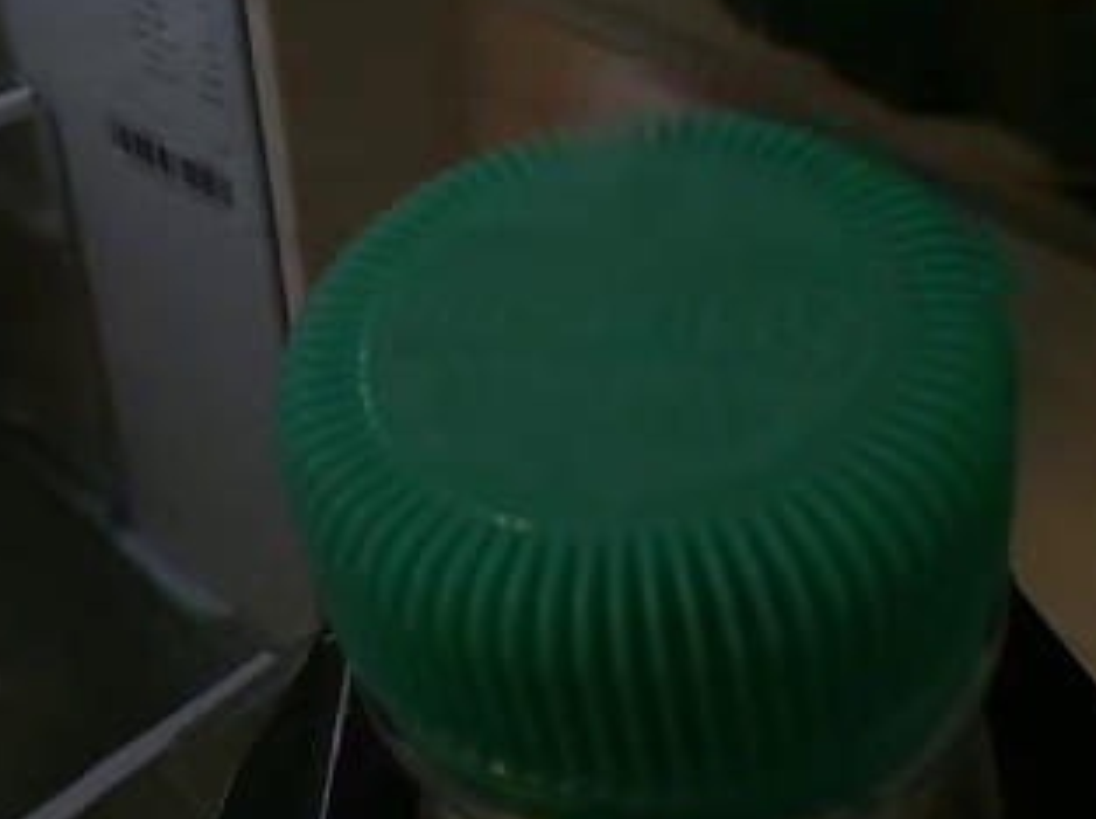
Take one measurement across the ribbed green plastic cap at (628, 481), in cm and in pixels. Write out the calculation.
Physical span: about 3.2 cm
Opposite edges: (288, 481), (1010, 481)
Span in the image = 1010 - 288 = 722 px
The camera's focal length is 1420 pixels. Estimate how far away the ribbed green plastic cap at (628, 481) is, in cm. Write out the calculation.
Distance from the camera = focal length * physical span / span in the image = 1420 * 3.2 / 722 = 6.3 cm
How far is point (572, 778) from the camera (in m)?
0.057
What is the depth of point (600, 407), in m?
0.060
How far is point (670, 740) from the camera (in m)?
0.055
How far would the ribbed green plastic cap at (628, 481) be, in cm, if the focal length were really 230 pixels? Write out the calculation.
Distance from the camera = focal length * physical span / span in the image = 230 * 3.2 / 722 = 1.0 cm
